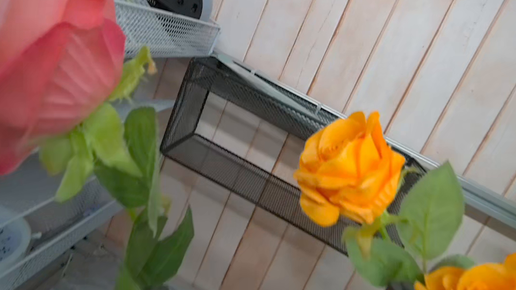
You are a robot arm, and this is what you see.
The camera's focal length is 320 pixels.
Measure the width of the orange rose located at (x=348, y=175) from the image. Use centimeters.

6.3 cm

